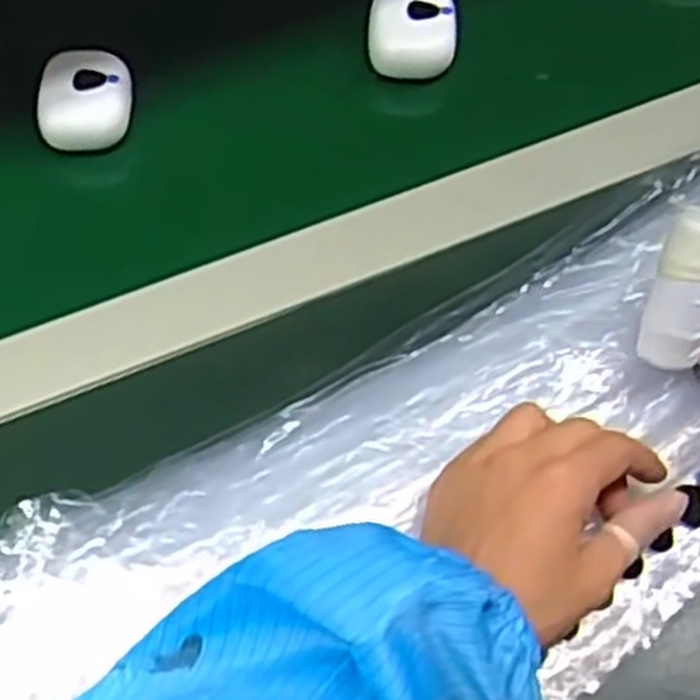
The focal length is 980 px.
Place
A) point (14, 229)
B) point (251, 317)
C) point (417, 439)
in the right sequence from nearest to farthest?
1. point (417, 439)
2. point (251, 317)
3. point (14, 229)

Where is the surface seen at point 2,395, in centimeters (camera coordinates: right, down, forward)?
(-15.6, 2.0, 42.7)

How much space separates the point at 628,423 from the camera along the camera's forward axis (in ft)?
1.403

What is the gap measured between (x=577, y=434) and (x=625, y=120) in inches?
8.51

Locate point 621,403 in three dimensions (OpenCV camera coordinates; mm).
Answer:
(116, 23, 427)

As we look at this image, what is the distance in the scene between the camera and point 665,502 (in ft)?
1.229

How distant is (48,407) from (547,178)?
270mm

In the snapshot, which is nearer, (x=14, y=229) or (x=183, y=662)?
(x=183, y=662)

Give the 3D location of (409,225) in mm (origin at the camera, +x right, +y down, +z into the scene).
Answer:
(29, -61, 486)

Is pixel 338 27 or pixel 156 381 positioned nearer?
pixel 156 381

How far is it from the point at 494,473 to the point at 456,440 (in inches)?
2.13

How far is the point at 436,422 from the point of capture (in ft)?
1.375

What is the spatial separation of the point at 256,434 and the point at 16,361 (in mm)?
118

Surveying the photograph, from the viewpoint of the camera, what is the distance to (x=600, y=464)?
36.4cm

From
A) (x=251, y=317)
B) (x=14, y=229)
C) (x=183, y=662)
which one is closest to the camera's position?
(x=183, y=662)

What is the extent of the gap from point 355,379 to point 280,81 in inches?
8.03

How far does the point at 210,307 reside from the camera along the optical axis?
0.456 m

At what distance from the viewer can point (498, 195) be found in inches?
19.59

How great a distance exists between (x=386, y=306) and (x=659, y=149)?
17.4cm

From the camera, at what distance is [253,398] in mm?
448

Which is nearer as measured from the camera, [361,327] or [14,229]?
[361,327]

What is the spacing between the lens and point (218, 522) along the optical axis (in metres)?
0.388

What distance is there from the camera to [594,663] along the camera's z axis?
15.00 inches
